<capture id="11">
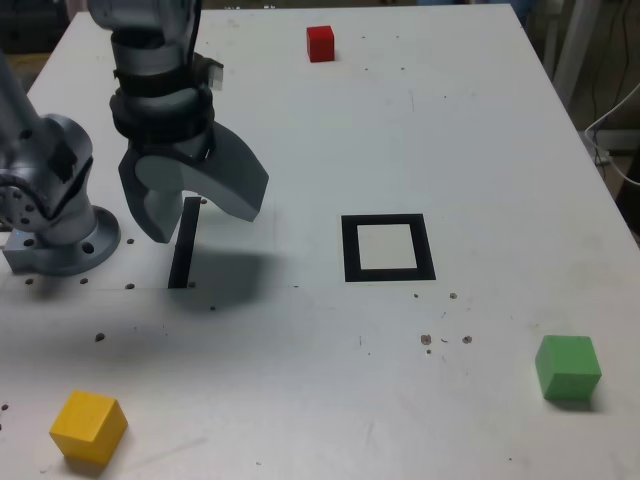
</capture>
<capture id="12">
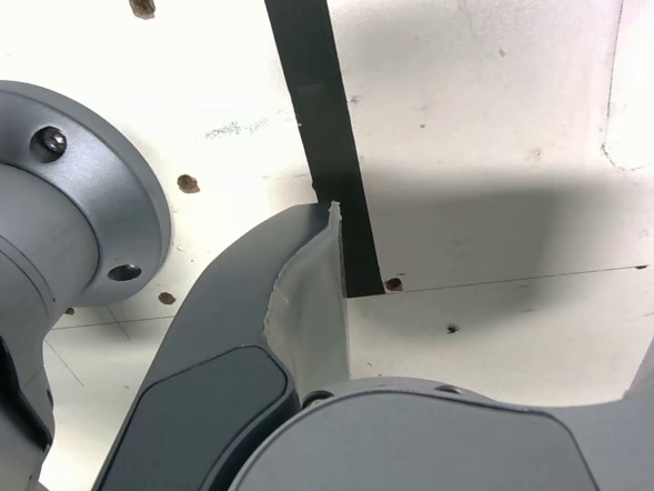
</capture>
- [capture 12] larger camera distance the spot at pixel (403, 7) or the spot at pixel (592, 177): The spot at pixel (592, 177).
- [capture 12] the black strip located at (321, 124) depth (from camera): 16.5 cm.
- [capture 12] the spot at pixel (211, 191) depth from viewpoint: 18.5 cm.
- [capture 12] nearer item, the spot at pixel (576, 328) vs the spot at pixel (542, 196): The spot at pixel (542, 196).
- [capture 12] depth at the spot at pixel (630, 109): 15.3 cm.
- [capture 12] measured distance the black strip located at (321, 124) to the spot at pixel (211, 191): 5.6 cm.
